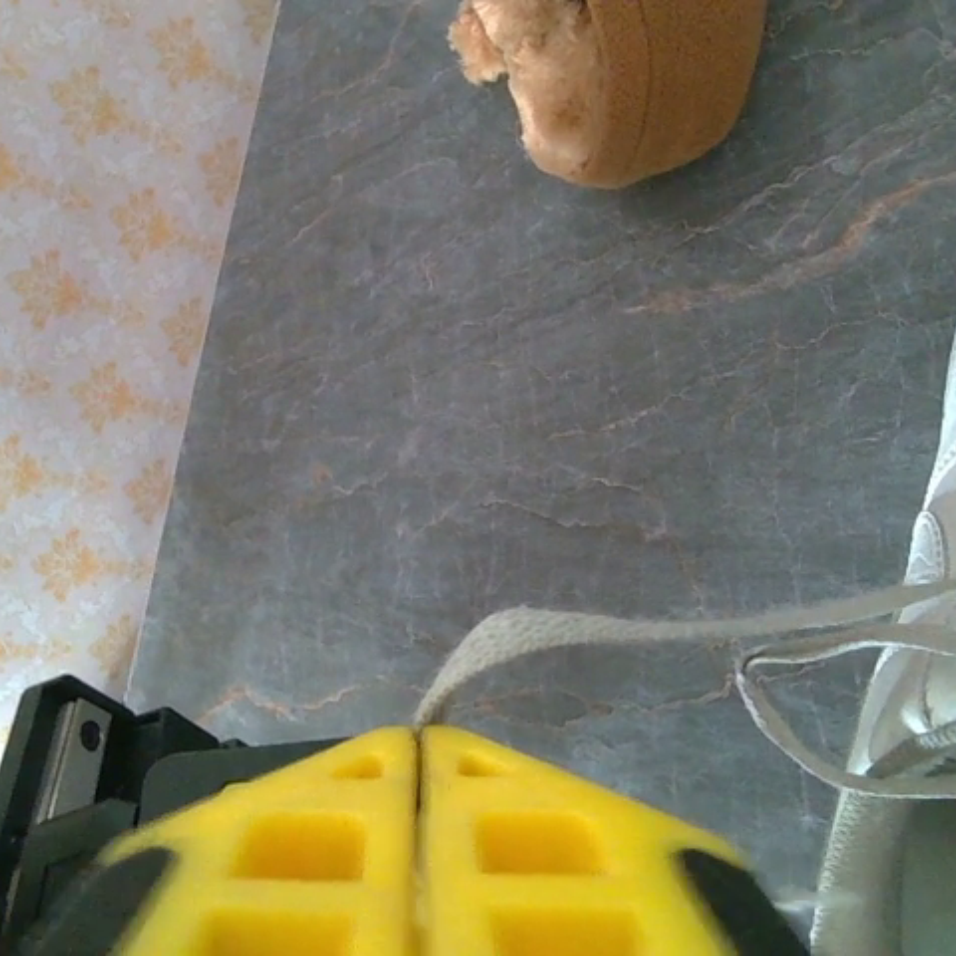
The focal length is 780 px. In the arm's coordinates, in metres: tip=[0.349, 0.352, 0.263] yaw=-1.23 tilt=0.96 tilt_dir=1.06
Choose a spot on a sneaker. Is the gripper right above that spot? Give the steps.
Sneaker: at (937, 861)
Where the gripper would land: (909, 680)
Gap right in the picture ≈ 0.014 m
Gap up in the picture ≈ -0.043 m
Picture right, in the arm's axes = (cos(yaw), sin(yaw)) = (cos(-1.23), sin(-1.23)) = (0.334, -0.942)
Picture up, in the arm's axes = (-sin(yaw), cos(yaw)) = (0.942, 0.334)
Move = gap right × picture right + gap up × picture up = 0.014 × (0.334, -0.942) + (-0.043) × (0.942, 0.334) = (-0.036, -0.028) m
Target = tip + move = (0.349, 0.352) + (-0.036, -0.028) = (0.313, 0.324) m
Length of the move = √((-0.036)² + (-0.028)²) = 0.046 m
Lined up (within 0.02 m)? 0.046 ≥ 0.02, so no
